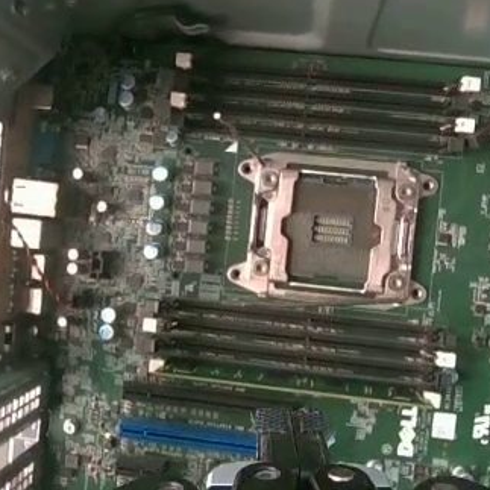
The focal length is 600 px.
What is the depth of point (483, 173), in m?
0.307
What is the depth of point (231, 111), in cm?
31.5
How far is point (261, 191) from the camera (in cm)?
31.1
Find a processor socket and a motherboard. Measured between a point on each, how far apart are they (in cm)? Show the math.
Processor socket: at (332, 223), depth ≈ 31.0 cm
Motherboard: at (298, 231), depth ≈ 31.1 cm
Offset in the image plane ≈ 1.8 cm
Depth offset = 31.1 − 31.0 = 0.1 cm
Distance = √(offset in the image plane² + depth offset²) = √(1.8² + 0.1²) = 1.8 cm
